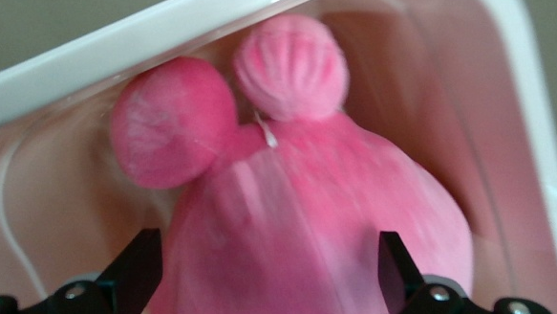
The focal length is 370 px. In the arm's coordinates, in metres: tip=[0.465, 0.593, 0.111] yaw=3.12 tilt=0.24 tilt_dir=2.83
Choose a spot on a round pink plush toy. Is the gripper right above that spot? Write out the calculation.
Round pink plush toy: at (271, 240)
Going straight down, the gripper lands at: (274, 240)
Gap right in the picture ≈ -0.003 m
Gap up in the picture ≈ 0.007 m
Picture right, in the arm's axes = (cos(yaw), sin(yaw)) = (cos(3.12), sin(3.12)) = (-1.000, 0.022)
Picture up, in the arm's axes = (-sin(yaw), cos(yaw)) = (-0.022, -1.000)
Move = gap right × picture right + gap up × picture up = -0.003 × (-1.000, 0.022) + 0.007 × (-0.022, -1.000) = (0.003, -0.007) m
Goal = tip + move = (0.465, 0.593) + (0.003, -0.007) = (0.468, 0.586) m
Distance to move = √(0.003² + (-0.007)²) = 0.008 m
Lined up (within 0.02 m)? 0.008 < 0.02, so yes
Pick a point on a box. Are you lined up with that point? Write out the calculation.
Box: at (426, 17)
Going straight down, the gripper lands at: (274, 240)
Gap right in the picture ≈ 0.075 m
Gap up in the picture ≈ 0.097 m
Picture right, in the arm's axes = (cos(yaw), sin(yaw)) = (cos(3.12), sin(3.12)) = (-1.000, 0.022)
Picture up, in the arm's axes = (-sin(yaw), cos(yaw)) = (-0.022, -1.000)
Move = gap right × picture right + gap up × picture up = 0.075 × (-1.000, 0.022) + 0.097 × (-0.022, -1.000) = (-0.077, -0.095) m
Goal = tip + move = (0.465, 0.593) + (-0.077, -0.095) = (0.388, 0.498) m
Distance to move = √((-0.077)² + (-0.095)²) = 0.122 m
Lined up (within 0.02 m)? 0.122 ≥ 0.02, so no
